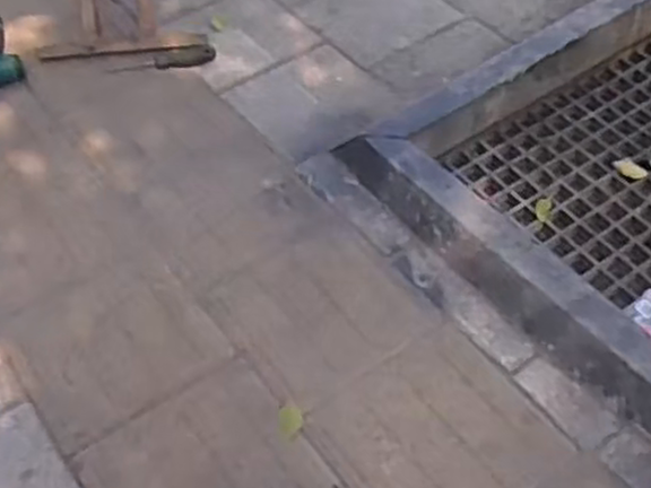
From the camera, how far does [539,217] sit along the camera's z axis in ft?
4.218

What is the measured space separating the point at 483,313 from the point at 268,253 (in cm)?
32.3

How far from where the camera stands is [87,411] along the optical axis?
1.070 metres

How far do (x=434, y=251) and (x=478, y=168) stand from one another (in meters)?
0.225

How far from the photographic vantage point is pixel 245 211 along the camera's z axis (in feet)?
4.171

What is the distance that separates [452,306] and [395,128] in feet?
1.091

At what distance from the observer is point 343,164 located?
1319 millimetres

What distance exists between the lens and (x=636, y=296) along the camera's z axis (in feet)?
3.908

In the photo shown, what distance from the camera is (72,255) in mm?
1227

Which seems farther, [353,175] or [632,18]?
[632,18]

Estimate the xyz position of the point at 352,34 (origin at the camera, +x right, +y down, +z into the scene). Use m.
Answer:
(0.050, -0.386, 1.524)

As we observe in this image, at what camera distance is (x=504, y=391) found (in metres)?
1.056

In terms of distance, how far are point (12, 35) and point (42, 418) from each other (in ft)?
2.845

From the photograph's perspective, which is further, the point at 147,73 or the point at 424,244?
the point at 147,73

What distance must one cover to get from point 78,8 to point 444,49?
0.678 meters

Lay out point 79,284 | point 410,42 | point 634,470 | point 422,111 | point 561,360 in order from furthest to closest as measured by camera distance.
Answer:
point 410,42 → point 422,111 → point 79,284 → point 561,360 → point 634,470

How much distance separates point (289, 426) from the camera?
104.8 centimetres

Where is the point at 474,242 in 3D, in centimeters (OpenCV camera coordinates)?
(20.8, -0.2, 115.3)

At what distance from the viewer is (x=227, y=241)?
124.1cm

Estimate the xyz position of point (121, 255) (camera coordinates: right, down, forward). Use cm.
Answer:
(-29.7, 1.7, 122.8)

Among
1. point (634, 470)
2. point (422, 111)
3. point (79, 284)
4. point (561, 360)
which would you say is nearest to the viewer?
point (634, 470)

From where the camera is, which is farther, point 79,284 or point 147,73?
point 147,73

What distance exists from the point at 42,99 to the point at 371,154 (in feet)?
2.018
